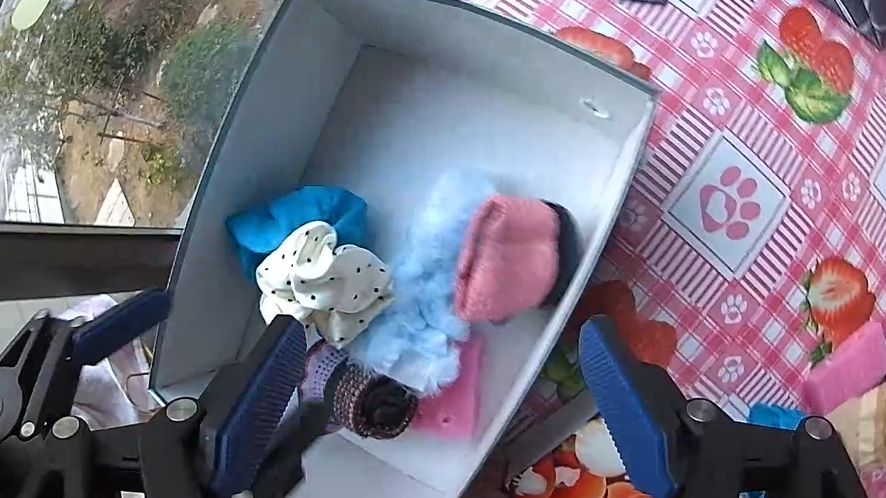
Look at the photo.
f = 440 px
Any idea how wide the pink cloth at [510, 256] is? 5.1 cm
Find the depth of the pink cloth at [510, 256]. 21.2 cm
